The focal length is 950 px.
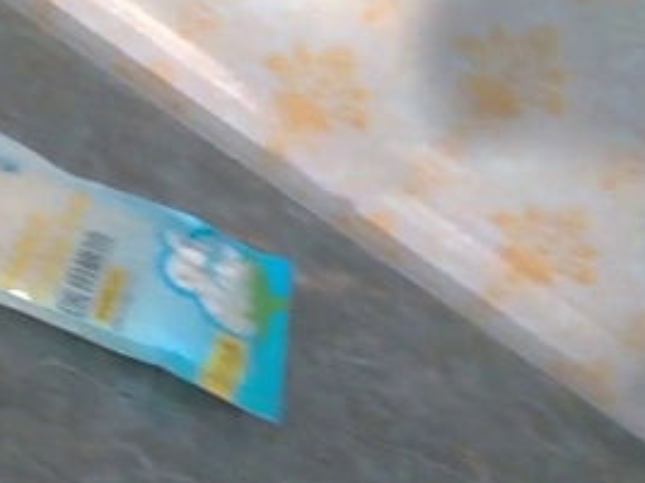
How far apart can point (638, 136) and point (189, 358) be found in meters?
0.257

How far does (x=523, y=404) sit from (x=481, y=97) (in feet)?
0.488

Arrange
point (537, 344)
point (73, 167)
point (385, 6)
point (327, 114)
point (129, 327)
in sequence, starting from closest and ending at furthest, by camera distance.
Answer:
point (129, 327) → point (73, 167) → point (385, 6) → point (327, 114) → point (537, 344)

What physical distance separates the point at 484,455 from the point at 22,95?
257 mm

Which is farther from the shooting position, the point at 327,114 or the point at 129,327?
the point at 327,114

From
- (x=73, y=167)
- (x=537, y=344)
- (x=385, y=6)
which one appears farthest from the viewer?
(x=537, y=344)

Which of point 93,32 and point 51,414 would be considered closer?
point 51,414

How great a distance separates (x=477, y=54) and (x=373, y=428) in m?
0.190

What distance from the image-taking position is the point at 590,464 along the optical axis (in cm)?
46.7

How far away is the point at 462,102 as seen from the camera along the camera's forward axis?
18.98 inches

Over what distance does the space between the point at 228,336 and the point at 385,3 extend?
0.647ft

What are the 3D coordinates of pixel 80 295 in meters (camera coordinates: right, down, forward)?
(-0.085, 0.019, 0.327)

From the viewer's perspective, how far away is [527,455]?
443mm

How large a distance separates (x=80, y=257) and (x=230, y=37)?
0.187m

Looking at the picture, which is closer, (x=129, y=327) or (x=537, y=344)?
(x=129, y=327)

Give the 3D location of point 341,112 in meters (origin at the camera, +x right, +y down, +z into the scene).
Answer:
(0.008, -0.066, 0.495)

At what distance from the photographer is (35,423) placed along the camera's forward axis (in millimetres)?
295

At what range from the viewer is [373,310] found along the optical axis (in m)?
0.451

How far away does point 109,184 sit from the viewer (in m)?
0.402

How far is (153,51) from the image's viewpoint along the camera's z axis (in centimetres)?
49.0

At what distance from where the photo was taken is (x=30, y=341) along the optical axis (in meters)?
0.317

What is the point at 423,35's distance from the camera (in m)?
0.469

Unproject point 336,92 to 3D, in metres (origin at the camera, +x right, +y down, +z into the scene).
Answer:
(0.006, -0.075, 0.490)
